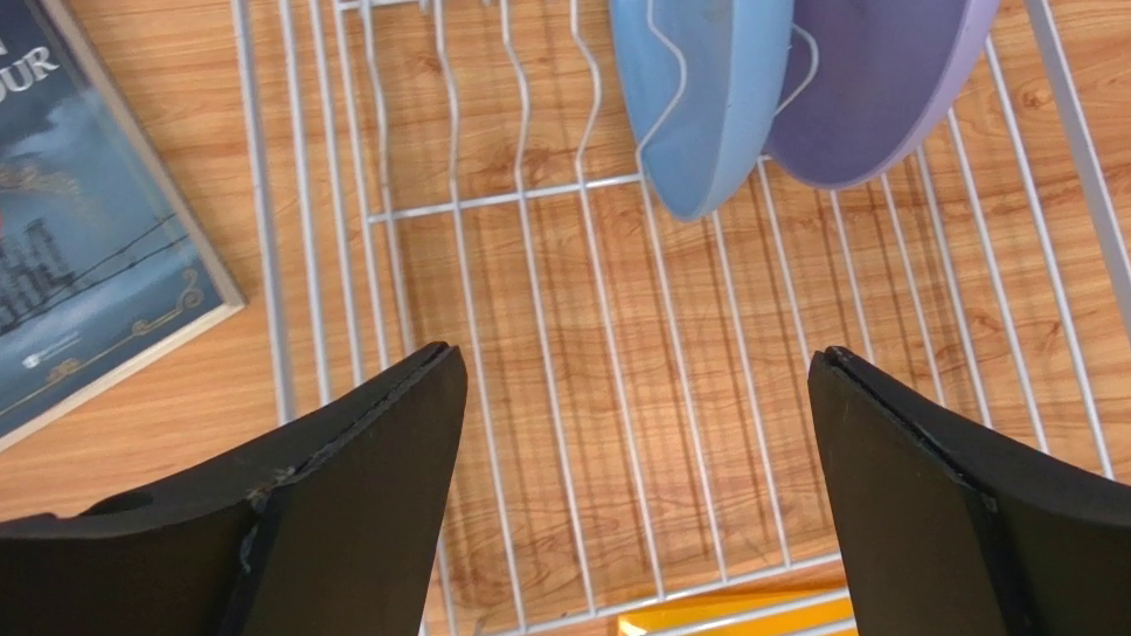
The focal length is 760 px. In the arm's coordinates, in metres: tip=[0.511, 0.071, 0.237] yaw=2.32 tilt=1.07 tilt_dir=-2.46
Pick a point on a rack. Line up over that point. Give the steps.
Rack: at (511, 194)
Spot straight below the gripper: (589, 394)
Offset right in the image ≈ -0.039 m
Offset up in the image ≈ 0.093 m
Image right, in the arm's axes = (cos(yaw), sin(yaw)) = (cos(2.32), sin(2.32)) = (-0.681, 0.732)
Image up, in the arm's axes = (-sin(yaw), cos(yaw)) = (-0.732, -0.681)
Move = offset right * image right + offset up * image up = -0.039 * (-0.681, 0.732) + 0.093 * (-0.732, -0.681) = (-0.042, -0.092) m
Target = tip + move = (0.511, 0.071) + (-0.042, -0.092) = (0.469, -0.021) m
Distance to move = sqrt((-0.042)^2 + (-0.092)^2) = 0.101 m
Already lined up (within 0.02 m)? 0.101 >= 0.02, so no
